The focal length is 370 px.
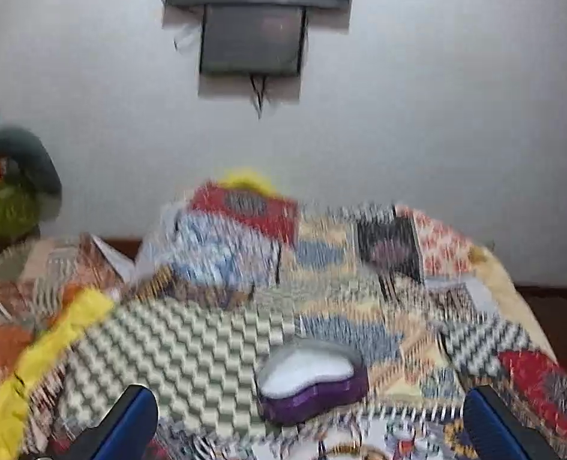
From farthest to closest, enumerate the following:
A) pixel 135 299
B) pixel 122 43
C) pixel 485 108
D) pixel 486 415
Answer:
pixel 485 108 > pixel 122 43 > pixel 135 299 > pixel 486 415

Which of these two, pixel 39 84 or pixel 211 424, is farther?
pixel 39 84

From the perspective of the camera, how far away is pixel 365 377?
0.302 m

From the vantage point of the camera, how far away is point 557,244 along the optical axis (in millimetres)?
1681

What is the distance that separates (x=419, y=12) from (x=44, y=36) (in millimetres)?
1658

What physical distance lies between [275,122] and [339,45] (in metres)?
0.422

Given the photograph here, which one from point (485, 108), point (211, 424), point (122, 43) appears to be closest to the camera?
point (211, 424)

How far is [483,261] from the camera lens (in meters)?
0.764

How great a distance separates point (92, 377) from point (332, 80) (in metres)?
1.395

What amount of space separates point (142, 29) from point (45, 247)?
96.6cm

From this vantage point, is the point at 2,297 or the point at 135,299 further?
the point at 2,297

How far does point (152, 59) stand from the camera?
4.492 feet

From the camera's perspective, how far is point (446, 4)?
4.200ft

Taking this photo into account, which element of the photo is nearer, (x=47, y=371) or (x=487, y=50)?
(x=47, y=371)

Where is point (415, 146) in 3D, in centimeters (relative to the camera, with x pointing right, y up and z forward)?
(56.6, 38.0, 151.8)

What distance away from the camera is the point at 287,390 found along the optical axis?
0.286m

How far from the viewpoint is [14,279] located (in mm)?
858

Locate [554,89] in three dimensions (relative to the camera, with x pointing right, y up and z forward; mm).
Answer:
(1311, 769, 1378)

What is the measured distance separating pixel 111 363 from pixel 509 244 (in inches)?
75.87

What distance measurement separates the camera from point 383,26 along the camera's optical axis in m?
1.335

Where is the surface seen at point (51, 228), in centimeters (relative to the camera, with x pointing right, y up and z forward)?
(-117.1, 5.0, 159.9)

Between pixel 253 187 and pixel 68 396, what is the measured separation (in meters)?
1.299

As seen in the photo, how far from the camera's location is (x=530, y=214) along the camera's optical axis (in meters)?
1.621
